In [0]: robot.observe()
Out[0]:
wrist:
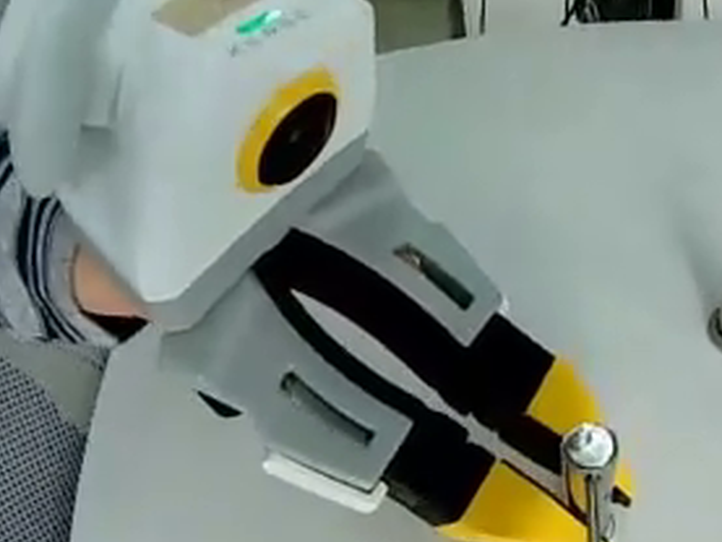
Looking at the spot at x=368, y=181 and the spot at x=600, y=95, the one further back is the spot at x=600, y=95.
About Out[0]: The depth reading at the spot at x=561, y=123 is 32.4cm.
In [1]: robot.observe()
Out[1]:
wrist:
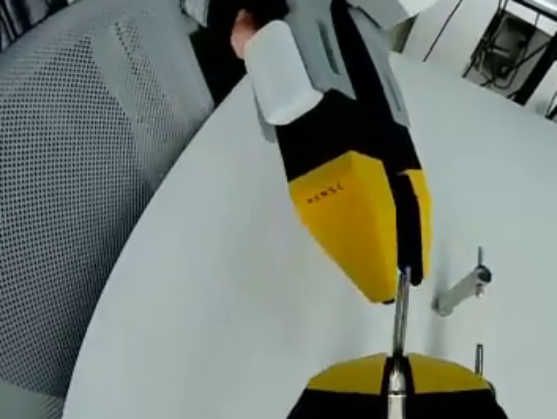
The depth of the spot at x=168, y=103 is 30.3cm.
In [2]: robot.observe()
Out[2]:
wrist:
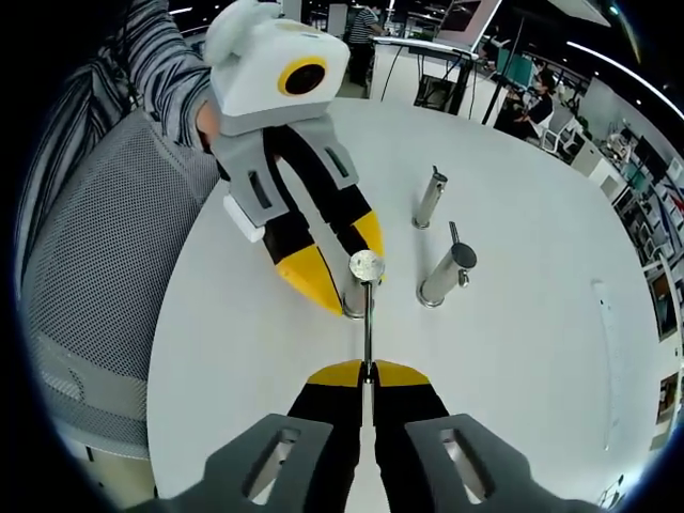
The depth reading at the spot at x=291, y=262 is 11.9cm.
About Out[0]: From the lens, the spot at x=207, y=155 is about 9.6cm away.
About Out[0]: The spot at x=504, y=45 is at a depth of 43.5cm.
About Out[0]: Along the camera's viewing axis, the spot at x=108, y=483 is 23.3cm out.
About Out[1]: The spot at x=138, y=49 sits 26.2cm from the camera.
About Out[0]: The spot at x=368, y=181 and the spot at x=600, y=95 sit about 25.7cm from each other.
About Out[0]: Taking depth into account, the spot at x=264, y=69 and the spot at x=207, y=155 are 1.8cm apart.
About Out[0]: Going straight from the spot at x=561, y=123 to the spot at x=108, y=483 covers 32.6cm.
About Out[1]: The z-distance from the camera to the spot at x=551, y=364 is 19.6cm.
